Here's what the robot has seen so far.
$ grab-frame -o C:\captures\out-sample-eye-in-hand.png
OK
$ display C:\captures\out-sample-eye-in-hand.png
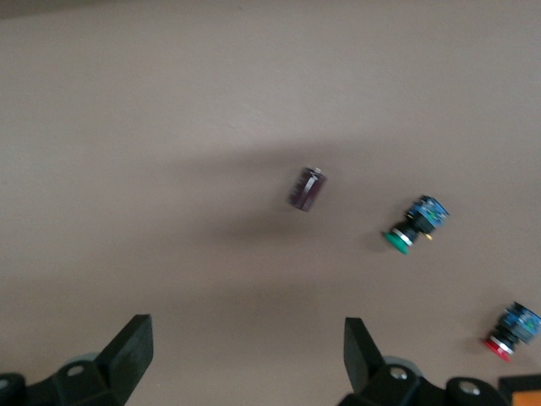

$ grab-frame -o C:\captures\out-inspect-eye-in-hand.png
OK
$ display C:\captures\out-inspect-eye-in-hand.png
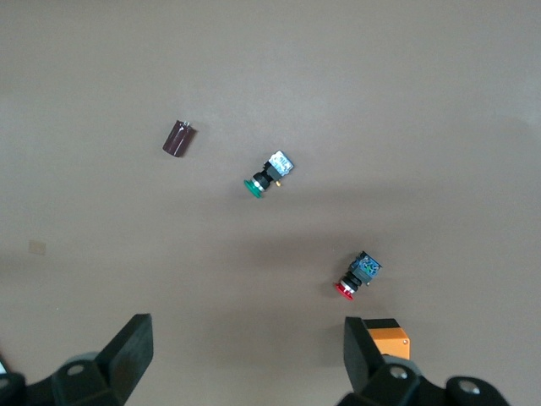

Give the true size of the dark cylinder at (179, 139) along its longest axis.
56 millimeters
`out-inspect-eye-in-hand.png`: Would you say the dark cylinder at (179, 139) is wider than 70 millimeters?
No
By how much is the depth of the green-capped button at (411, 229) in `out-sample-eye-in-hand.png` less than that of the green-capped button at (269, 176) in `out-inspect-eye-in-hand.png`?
85 millimeters
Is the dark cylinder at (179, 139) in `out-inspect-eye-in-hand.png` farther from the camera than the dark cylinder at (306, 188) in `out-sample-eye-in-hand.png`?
Yes
